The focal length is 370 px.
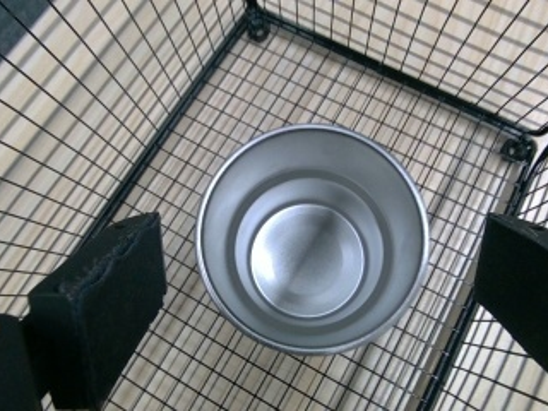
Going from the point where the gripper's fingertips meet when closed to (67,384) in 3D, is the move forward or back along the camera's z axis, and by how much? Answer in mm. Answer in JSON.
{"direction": "back", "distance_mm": 54}

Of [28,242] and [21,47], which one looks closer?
[28,242]

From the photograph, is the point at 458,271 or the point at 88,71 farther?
the point at 88,71

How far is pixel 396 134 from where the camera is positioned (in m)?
0.23

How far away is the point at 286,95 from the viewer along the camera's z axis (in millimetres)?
242

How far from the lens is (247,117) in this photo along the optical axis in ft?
0.79

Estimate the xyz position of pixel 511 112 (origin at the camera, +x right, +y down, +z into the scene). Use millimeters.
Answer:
(150, -59, 228)

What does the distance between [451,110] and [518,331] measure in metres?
0.18

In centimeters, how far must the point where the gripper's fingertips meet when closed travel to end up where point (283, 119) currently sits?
14.1

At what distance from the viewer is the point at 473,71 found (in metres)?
0.24

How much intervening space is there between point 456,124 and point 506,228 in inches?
6.55

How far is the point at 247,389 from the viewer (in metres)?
0.20

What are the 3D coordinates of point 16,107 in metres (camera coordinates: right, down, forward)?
(-0.173, -0.066, 0.255)

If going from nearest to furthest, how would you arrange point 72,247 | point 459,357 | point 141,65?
point 459,357, point 72,247, point 141,65

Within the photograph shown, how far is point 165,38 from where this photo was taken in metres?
0.26

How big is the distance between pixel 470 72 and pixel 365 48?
71 mm

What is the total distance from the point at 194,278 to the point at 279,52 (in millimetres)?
157

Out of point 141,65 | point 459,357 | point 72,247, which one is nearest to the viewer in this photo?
point 459,357

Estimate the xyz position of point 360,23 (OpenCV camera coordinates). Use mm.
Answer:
(60, -127, 256)

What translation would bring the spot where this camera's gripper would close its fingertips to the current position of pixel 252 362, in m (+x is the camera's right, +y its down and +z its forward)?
(-0.025, 0.078, 0.090)

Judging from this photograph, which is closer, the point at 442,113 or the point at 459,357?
the point at 459,357

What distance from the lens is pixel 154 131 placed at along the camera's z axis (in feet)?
0.78

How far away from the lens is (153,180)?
23.5 cm

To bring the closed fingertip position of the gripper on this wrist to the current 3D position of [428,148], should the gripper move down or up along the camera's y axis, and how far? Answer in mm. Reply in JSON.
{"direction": "up", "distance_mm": 43}

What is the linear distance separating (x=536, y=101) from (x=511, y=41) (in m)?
0.05

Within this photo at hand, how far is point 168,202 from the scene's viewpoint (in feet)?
0.75

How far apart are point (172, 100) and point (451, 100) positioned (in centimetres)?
17.8
